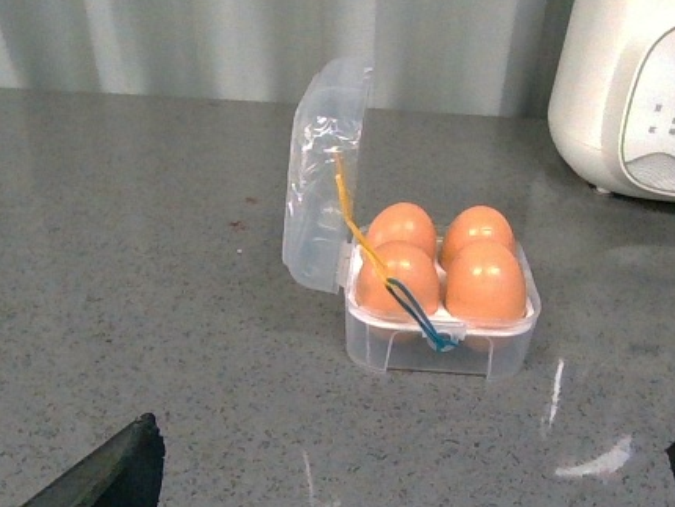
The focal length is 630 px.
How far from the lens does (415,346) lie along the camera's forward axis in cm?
31.0

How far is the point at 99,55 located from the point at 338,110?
1.924ft

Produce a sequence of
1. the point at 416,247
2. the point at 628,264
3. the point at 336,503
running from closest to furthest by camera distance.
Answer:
1. the point at 336,503
2. the point at 416,247
3. the point at 628,264

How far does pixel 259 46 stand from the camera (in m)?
0.747

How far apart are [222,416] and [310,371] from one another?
5.3 cm

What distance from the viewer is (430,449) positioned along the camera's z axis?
0.892 feet

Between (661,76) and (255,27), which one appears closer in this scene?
(661,76)

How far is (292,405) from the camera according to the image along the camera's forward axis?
29.6cm

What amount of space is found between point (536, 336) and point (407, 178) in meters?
0.248

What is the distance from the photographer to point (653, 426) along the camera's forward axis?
0.289 m

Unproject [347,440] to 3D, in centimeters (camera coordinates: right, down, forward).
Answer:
(0.5, 8.4, 27.7)

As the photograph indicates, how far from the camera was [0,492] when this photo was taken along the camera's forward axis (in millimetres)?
247

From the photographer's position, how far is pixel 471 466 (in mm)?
264

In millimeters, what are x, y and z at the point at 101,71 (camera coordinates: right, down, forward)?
(-281, -215, 775)

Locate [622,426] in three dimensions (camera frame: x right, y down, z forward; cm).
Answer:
(13.7, 8.2, 28.8)

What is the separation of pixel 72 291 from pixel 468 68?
530 millimetres

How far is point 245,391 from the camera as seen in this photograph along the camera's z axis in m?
0.305

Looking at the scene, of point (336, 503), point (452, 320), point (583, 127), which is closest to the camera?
point (336, 503)

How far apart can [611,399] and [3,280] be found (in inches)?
14.13

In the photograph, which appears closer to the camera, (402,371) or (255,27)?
(402,371)

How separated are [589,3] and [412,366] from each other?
36.8cm

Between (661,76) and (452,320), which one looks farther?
(661,76)

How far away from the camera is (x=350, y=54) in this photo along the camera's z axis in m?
0.743
